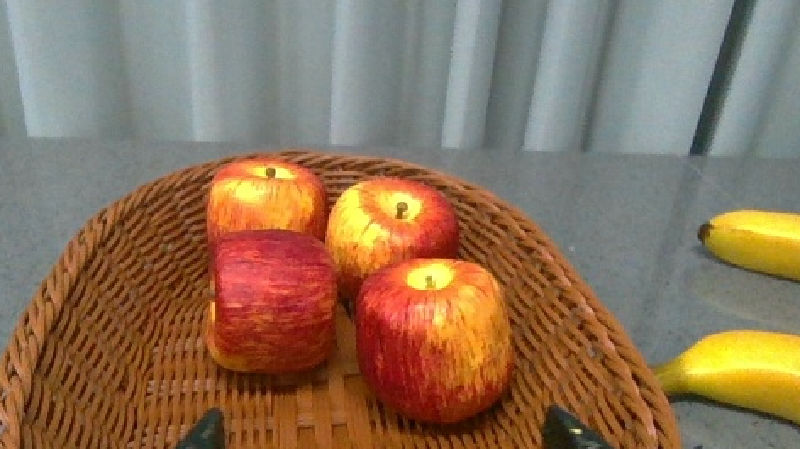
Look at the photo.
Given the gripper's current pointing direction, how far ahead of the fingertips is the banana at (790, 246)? Estimated 0.301 meters.
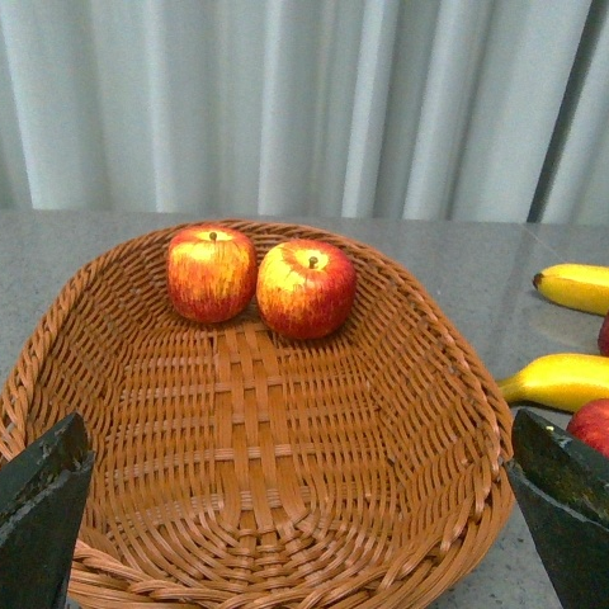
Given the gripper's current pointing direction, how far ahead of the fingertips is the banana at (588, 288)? Estimated 0.308 meters.
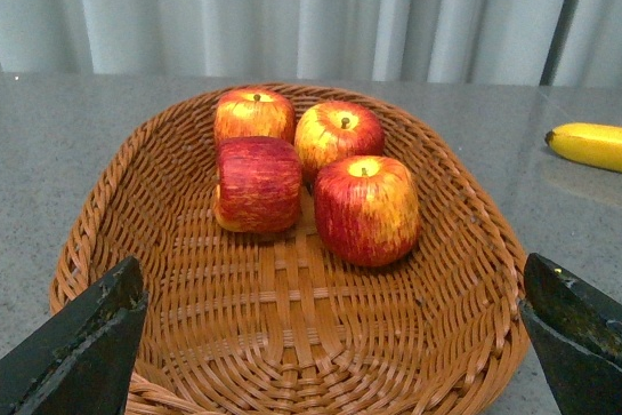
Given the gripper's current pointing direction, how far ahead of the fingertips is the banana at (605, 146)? Estimated 0.301 meters.
